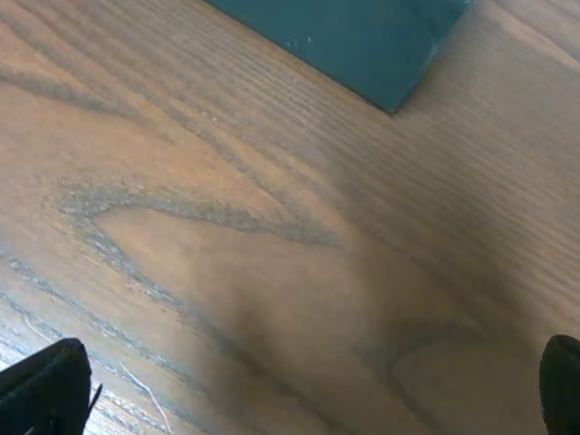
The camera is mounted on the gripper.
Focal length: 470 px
Query: whats closer to the camera pixel (182, 94) or pixel (577, 69)
Result: Pixel (182, 94)
Query: What's the range from the camera to pixel (540, 257)?
Result: 23.2 centimetres
Query: Need to know the nearer one: pixel (205, 294) or pixel (281, 78).
Result: Pixel (205, 294)
Query: depth from camera for pixel (76, 25)
Result: 22.4 centimetres
Query: How far does the camera sit from pixel (102, 278)?
Result: 19.0 centimetres
Query: What's the length of the vector from pixel (281, 78) to pixel (577, 69)?
Result: 19.2 centimetres
